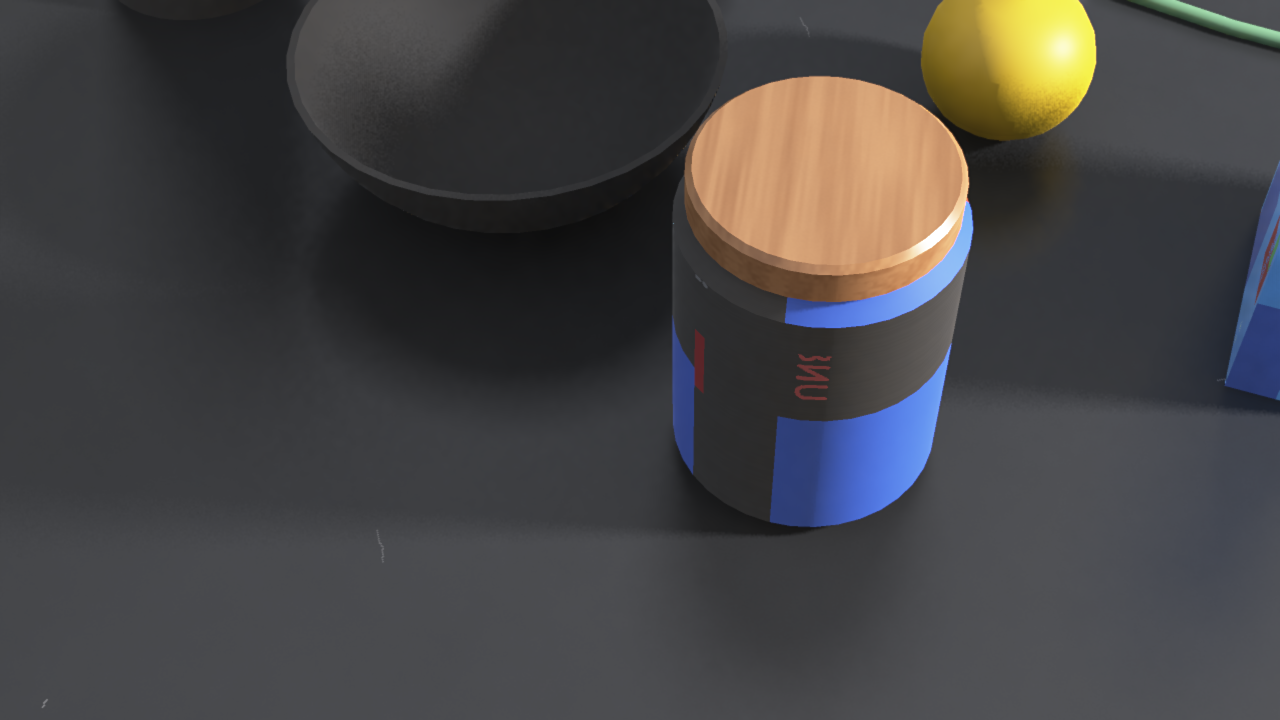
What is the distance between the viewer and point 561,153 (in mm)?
670

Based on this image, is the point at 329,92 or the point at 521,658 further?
the point at 329,92

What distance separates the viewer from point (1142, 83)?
697mm

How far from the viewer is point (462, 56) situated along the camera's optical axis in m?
0.697

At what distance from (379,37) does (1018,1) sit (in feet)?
0.821

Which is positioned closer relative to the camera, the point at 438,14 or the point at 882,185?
the point at 882,185

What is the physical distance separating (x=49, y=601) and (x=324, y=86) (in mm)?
221

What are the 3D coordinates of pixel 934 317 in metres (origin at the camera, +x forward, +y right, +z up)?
(0.493, 0.086, 0.012)

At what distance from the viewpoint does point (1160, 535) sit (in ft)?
1.825

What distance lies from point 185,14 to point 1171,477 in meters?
0.449

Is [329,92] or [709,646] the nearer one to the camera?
[709,646]

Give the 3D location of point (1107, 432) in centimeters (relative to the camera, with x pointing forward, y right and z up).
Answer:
(58.3, 16.1, -2.5)

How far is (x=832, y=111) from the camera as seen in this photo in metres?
0.504

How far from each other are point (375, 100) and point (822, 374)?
26.2 centimetres

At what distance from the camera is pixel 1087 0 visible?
0.731 meters

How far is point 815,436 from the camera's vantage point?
1.693ft

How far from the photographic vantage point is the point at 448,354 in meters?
0.611
